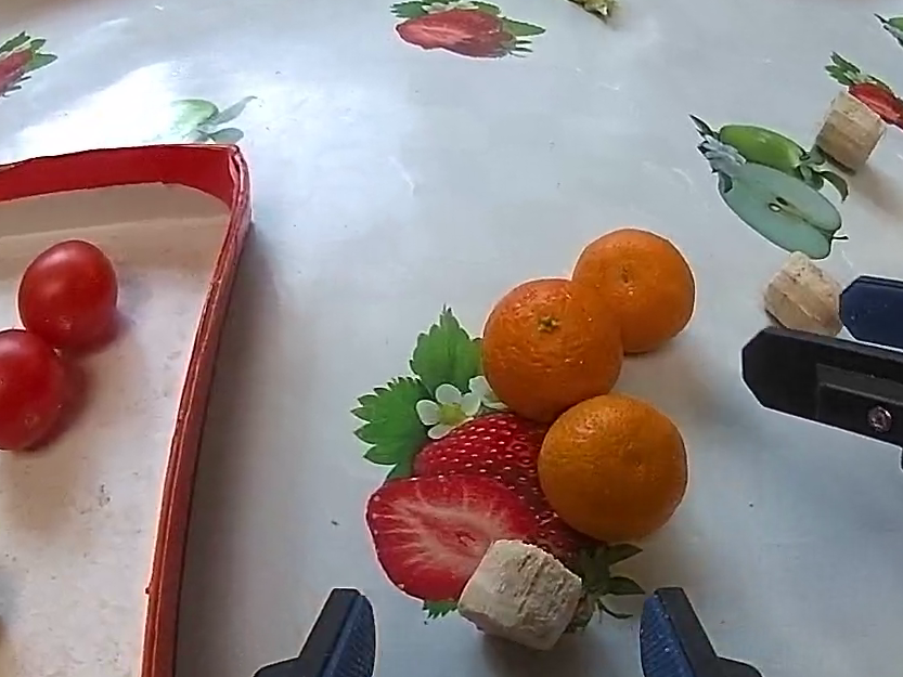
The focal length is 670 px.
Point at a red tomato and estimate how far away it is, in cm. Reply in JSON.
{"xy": [65, 300], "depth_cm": 15.1}
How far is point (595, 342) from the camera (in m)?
0.161
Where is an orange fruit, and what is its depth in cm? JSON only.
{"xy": [614, 467], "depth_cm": 14.4}
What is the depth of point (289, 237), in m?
0.204
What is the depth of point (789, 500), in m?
0.178
